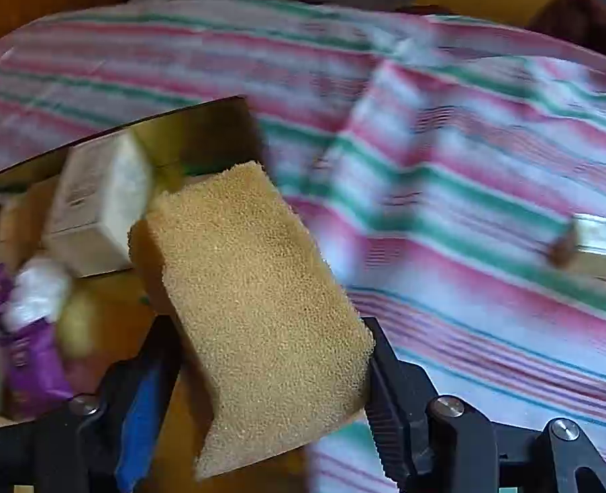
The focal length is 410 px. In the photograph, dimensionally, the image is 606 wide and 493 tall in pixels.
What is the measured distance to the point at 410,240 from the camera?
0.264 m

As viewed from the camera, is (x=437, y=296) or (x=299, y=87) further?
(x=299, y=87)

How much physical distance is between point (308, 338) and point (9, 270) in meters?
0.288

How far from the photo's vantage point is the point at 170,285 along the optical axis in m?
0.095

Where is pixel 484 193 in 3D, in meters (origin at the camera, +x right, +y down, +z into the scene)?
(0.134, -0.036, 0.280)

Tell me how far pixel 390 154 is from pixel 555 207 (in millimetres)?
139

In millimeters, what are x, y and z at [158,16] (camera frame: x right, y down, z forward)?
(-194, -314, 474)

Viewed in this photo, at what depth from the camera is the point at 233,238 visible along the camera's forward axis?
103 mm

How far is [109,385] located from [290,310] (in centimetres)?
4.6

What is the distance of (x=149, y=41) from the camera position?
452mm

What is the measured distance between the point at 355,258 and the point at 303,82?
188mm

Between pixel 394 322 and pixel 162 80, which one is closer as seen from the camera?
pixel 394 322

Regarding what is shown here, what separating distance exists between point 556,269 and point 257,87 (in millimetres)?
302

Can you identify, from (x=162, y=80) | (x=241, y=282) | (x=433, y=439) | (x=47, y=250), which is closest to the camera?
(x=433, y=439)

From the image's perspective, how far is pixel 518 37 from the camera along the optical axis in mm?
386

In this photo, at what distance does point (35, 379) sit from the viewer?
0.690 feet

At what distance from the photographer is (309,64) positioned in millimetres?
377

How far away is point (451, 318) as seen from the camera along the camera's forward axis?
237 millimetres

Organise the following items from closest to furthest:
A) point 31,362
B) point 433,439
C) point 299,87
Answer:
point 433,439 → point 31,362 → point 299,87

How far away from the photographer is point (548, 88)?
1.055 feet

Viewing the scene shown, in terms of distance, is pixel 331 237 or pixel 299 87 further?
pixel 299 87

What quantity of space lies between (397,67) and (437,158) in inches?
4.66

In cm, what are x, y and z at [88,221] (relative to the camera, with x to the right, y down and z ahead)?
(-13.7, -1.4, 23.9)
